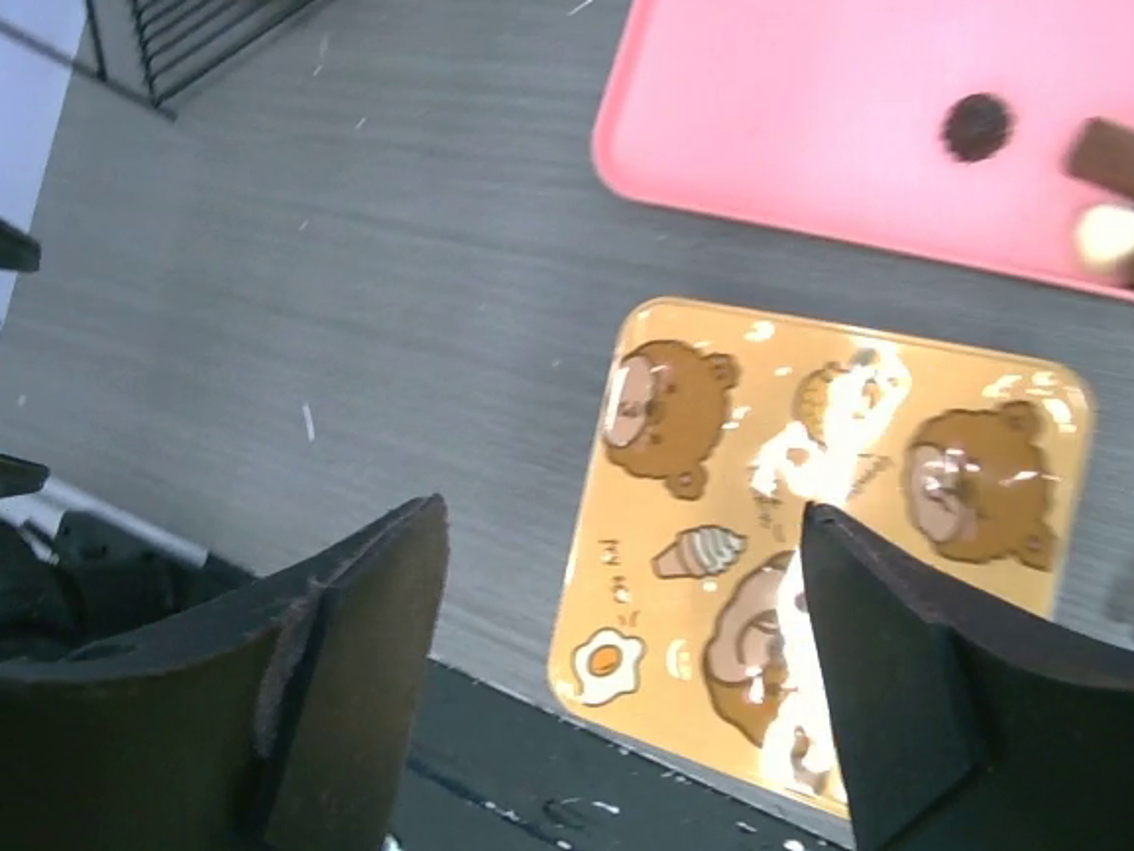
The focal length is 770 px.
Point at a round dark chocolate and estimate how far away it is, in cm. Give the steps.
Location: (975, 128)
Edge pixels: (962, 98), (990, 155)
Size in the image = √((990 - 962)² + (155 - 98)²) = 64 px
True size ≈ 2.7 cm
Depth = focal length × true size / size in the image = 770 × 2.7 / 64 = 32.5 cm
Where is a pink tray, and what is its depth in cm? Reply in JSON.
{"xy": [783, 93], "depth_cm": 37.6}
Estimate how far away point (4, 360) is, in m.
0.577
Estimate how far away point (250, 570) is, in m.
0.474
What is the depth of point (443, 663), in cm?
42.1
